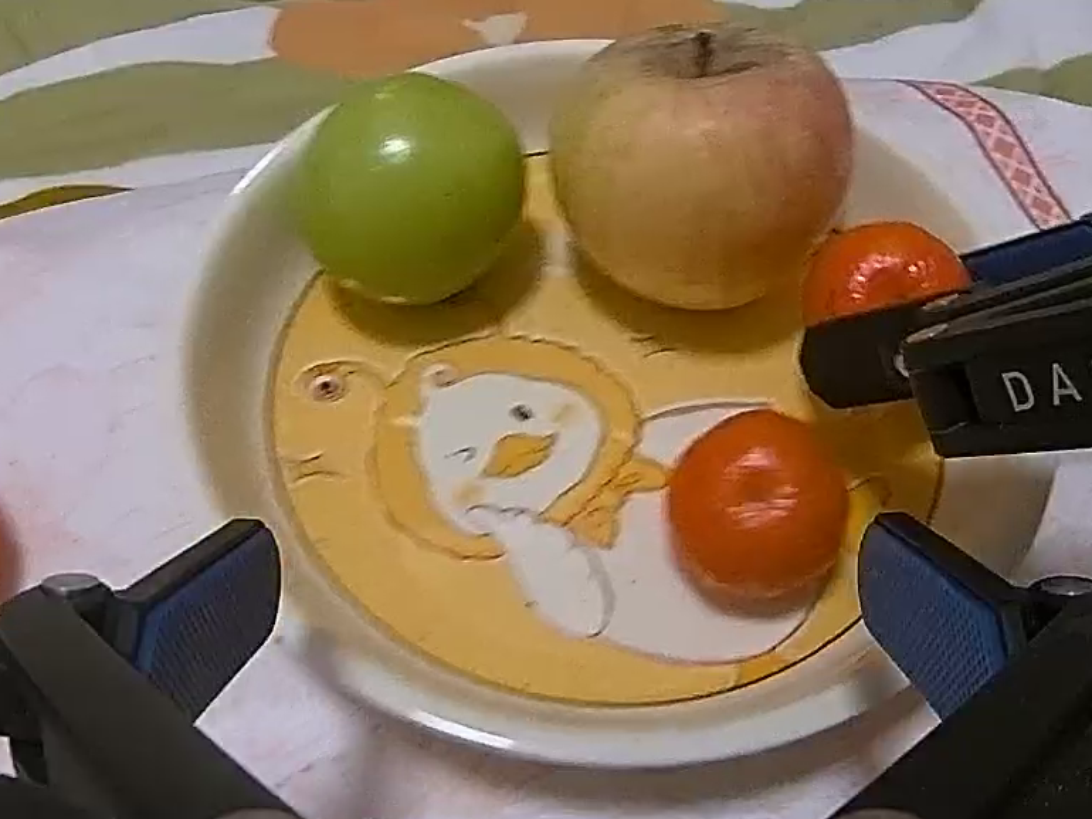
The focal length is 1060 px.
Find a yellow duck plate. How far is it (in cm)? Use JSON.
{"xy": [247, 270], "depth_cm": 24.8}
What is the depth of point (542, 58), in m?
0.291
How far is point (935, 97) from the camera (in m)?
0.344
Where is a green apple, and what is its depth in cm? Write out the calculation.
Location: (411, 185)
Opposite edges: (409, 73), (409, 305)
Apparent size = 305 - 73 = 232 px
True size ≈ 5.6 cm
Distance from the camera = focal length × true size / apparent size = 1060 × 5.6 / 232 = 25.6 cm
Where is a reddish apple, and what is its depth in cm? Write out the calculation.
Location: (699, 179)
Opposite edges: (552, 168), (853, 168)
Apparent size = 853 - 552 = 301 px
True size ≈ 7.0 cm
Distance from the camera = focal length × true size / apparent size = 1060 × 7.0 / 301 = 24.7 cm
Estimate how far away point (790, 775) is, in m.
0.195
